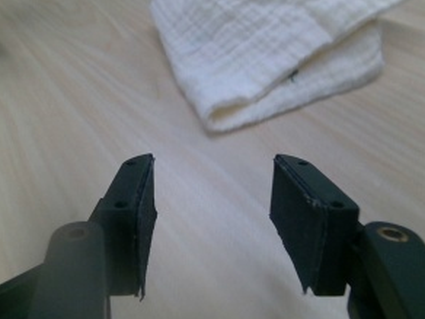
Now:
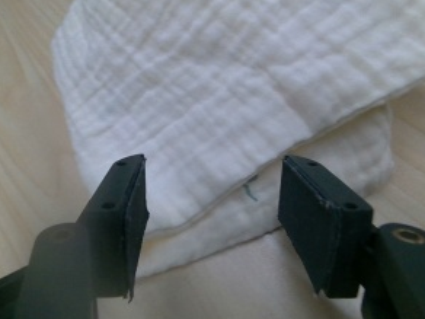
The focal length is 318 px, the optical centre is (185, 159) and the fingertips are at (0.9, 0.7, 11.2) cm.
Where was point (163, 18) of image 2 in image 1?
out of view
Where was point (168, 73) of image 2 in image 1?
[240, 11]
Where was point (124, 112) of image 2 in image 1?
[208, 39]
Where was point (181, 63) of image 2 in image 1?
[249, 5]
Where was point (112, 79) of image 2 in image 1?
[201, 19]
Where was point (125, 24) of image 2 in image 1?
out of view
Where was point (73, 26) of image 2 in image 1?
out of view
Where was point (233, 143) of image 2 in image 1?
[283, 50]
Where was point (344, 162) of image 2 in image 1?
[352, 61]
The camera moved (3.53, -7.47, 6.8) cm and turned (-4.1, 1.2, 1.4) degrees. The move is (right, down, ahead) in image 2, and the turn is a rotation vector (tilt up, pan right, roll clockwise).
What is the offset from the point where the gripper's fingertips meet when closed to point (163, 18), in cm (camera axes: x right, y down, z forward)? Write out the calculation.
Match in image 1: out of view, so can't triangulate
Depth ≈ 12.5 cm
Right of the camera = (x - centre x) · depth / focal length = (163 - 185) · 12.5 / 318 = -0.9 cm
Down from the camera = (y - centre y) · depth / focal length = (18 - 159) · 12.5 / 318 = -5.5 cm
From the fingertips = (right, down, depth) - fingertips = (-0.9, -5.5, 12.5) - (0.9, 0.7, 11.2) = (-1.8, -6.2, 1.3) cm
Between the fingers? no
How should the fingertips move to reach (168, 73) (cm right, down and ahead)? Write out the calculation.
Match in image 1: (240, 11)
Lens distortion: small
Without the rotation = (240, 11) rotated by (4.1, -1.2, -1.4) degrees = (231, -18)
Disparity in y = -18 - 73 = -91 px
Pixels from centre = -18 - 159 = -177 px
Depth = (focal length · move down - pixels from centre · move ahead) / disparity = (318 · (-7.47) - (-177) · 6.8) / (-91) = (-2375.46 - (-1203.6)) / (-91) = -1171.86 / (-91) = 12.9 cm
Right of the camera = (x - centre x) · depth / focal length = (168 - 185) · 12.9 / 318 = -0.7 cm
Down from the camera = (y - centre y) · depth / focal length = (73 - 159) · 12.9 / 318 = -3.5 cm
From the fingertips = (right, down, depth) - fingertips = (-0.7, -3.5, 12.9) - (0.9, 0.7, 11.2) = (-1.6, -4.2, 1.7) cm
Between the fingers? no
